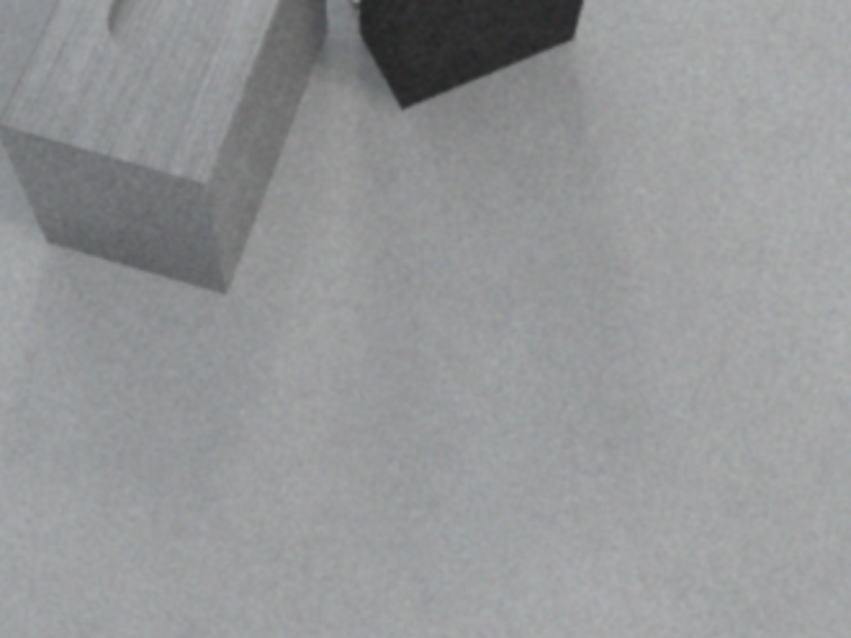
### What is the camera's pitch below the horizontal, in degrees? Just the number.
69

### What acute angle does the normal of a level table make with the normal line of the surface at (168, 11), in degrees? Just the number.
0

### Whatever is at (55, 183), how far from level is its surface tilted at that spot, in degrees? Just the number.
90

